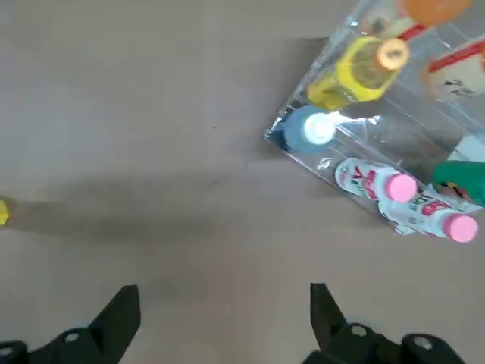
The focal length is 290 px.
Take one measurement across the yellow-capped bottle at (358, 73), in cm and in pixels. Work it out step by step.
Real span ≈ 6.3 cm
Opposite edges: (342, 55), (380, 97)
Span in pixels = √((380 - 342)² + (97 - 55)²) = 57 px
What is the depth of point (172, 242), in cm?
60.8
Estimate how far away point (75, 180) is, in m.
0.590
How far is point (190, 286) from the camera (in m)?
0.620
